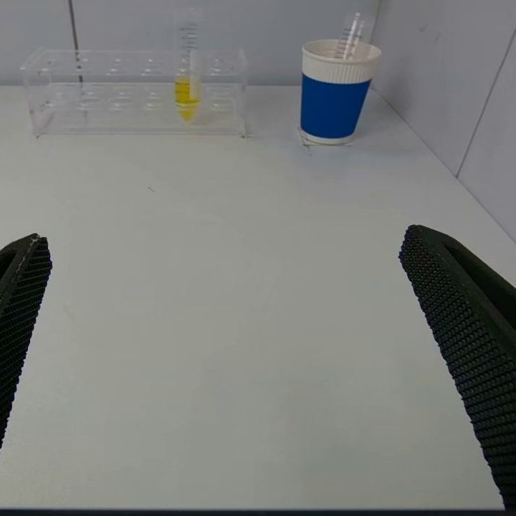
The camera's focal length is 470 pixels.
> how wide would u say the blue-banded paper cup is
A) 2.5 inches
B) 3.7 inches
A
